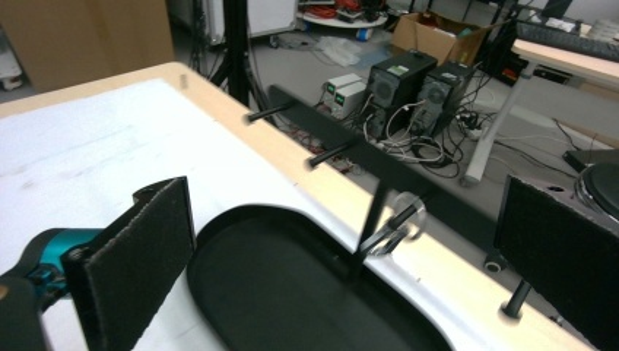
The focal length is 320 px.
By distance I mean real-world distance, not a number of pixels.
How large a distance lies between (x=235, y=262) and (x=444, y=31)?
269.7 cm

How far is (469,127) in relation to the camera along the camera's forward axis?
6.233 ft

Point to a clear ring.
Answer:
[405, 212]

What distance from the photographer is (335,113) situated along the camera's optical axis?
184.4 centimetres

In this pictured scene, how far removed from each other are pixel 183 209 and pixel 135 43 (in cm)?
218.4

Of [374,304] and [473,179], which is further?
[473,179]

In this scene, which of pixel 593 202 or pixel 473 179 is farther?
pixel 473 179

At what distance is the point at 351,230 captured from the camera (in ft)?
1.35

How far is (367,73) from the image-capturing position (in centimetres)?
244.0

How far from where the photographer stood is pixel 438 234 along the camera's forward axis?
134.4cm

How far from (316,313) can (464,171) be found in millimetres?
1530

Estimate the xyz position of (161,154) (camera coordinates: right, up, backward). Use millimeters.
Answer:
(-221, 31, -473)

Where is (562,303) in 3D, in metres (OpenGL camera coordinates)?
(0.056, -0.029, -0.070)

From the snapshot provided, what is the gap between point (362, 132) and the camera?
69.44 inches

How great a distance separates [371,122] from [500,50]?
149.4 cm

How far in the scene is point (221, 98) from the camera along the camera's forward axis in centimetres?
64.2

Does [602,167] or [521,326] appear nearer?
[521,326]

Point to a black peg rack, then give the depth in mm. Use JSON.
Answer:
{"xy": [343, 142], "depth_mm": 229}

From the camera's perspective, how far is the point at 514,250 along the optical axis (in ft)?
0.28
